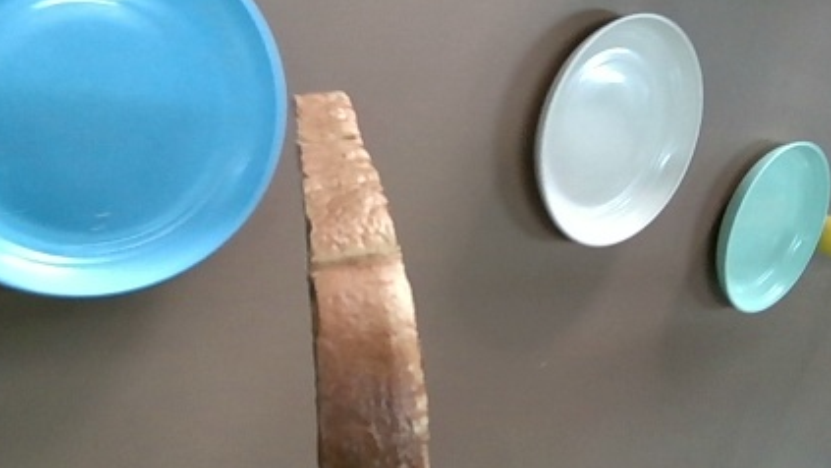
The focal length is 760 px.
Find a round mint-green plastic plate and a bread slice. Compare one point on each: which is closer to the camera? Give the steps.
Round mint-green plastic plate: pixel (776, 211), depth ≈ 86.8 cm
Bread slice: pixel (370, 382), depth ≈ 12.4 cm
Comparison: 12.4 < 86.8
Closer to the camera: bread slice
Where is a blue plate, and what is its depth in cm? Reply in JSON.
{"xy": [73, 99], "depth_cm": 39.9}
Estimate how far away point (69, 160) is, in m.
0.407
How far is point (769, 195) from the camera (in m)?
0.844
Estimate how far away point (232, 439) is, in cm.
53.4
